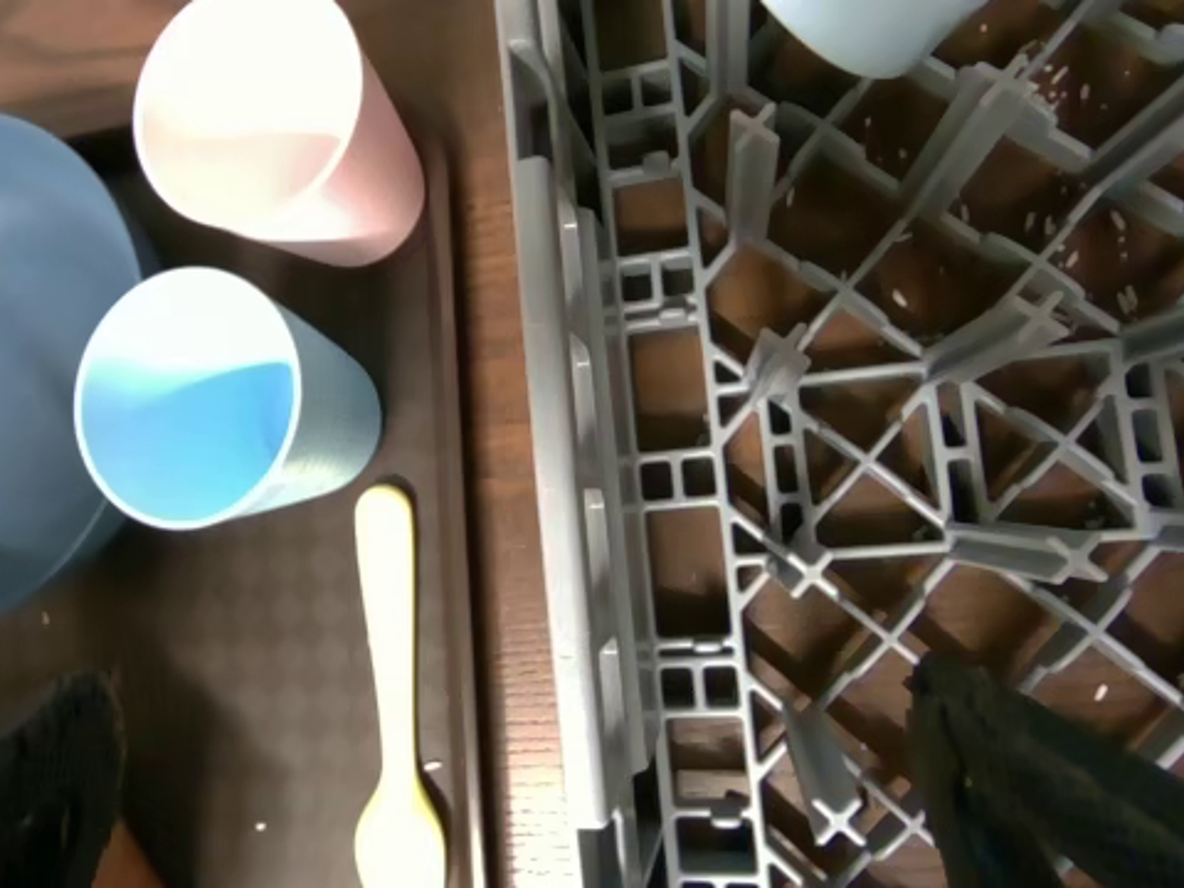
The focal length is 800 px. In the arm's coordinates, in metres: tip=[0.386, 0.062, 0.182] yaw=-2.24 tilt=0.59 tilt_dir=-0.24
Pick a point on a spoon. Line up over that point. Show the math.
Spoon: pixel (398, 847)
Going straight down, the gripper lands at: (619, 622)
Offset right in the picture ≈ -0.087 m
Offset up in the picture ≈ -0.091 m
Picture right, in the arm's axes = (cos(yaw), sin(yaw)) = (cos(-2.24), sin(-2.24)) = (-0.620, -0.784)
Picture up, in the arm's axes = (-sin(yaw), cos(yaw)) = (0.784, -0.620)
Move = offset right × picture right + offset up × picture up = -0.087 × (-0.620, -0.784) + (-0.091) × (0.784, -0.620) = (-0.017, 0.125) m
Target = tip + move = (0.386, 0.062) + (-0.017, 0.125) = (0.369, 0.187) m
Distance to move = √((-0.017)² + 0.125²) = 0.126 m
Lined up before moving (within 0.02 m)? 0.126 ≥ 0.02, so no
